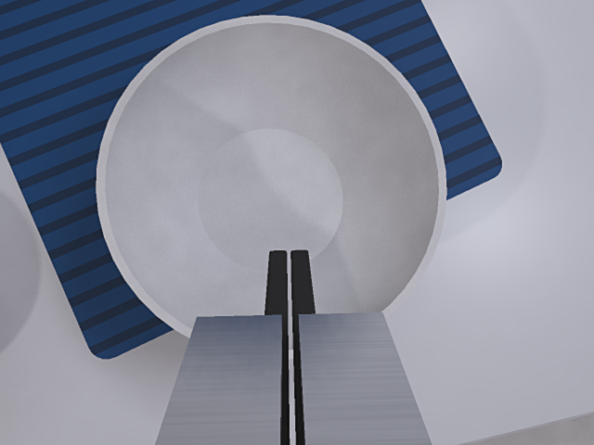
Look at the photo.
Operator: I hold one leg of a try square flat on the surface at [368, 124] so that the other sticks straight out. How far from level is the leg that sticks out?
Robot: Approx. 40°.
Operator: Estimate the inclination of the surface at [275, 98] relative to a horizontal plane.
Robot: Approx. 44°.
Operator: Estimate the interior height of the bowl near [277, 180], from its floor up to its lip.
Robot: Approx. 4.9 cm.
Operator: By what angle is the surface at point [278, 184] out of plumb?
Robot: Approx. 90°.
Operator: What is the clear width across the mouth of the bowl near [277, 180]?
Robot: Approx. 14.9 cm.
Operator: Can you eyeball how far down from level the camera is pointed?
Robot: Approx. 81°.
